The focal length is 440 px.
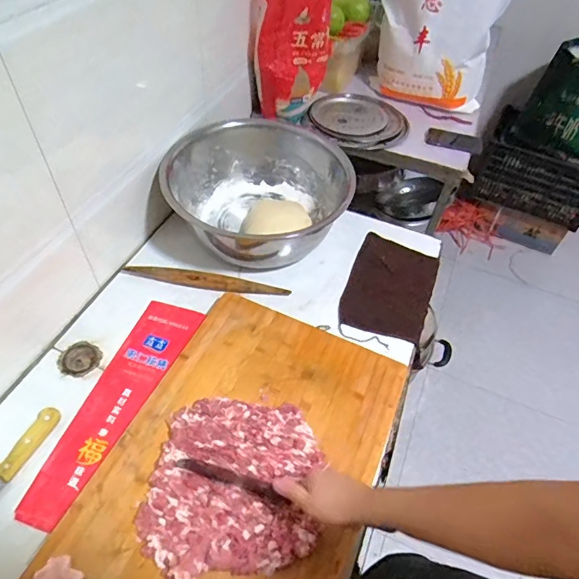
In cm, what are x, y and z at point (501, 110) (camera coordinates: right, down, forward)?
(84.1, -70.9, 176.1)

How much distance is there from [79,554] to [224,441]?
8.83 inches

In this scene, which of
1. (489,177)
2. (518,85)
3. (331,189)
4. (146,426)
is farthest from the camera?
(489,177)

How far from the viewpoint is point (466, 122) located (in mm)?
1287

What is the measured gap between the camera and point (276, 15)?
1.054 meters

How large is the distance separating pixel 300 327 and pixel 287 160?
1.537ft

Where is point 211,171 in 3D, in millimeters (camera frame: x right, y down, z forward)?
(-185, -280, 1057)

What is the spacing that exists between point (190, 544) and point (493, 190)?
186.7 cm

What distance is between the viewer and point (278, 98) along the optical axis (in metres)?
1.187

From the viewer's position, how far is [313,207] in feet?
3.527

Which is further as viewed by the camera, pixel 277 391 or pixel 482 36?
pixel 482 36

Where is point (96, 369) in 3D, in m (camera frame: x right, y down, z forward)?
(-0.333, 0.139, 0.767)

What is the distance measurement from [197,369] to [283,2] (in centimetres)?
86.6

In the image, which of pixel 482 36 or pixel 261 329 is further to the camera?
pixel 482 36

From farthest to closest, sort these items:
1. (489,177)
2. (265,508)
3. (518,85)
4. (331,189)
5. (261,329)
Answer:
1. (489,177)
2. (518,85)
3. (331,189)
4. (261,329)
5. (265,508)

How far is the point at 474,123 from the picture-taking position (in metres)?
1.291

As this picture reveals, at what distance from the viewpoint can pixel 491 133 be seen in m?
1.850

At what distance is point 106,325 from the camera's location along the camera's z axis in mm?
826

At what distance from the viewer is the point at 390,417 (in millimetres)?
721

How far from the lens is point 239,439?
662 millimetres

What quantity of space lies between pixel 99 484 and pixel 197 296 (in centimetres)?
38.0

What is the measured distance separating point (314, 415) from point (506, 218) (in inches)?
65.54

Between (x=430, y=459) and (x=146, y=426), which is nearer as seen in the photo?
(x=146, y=426)
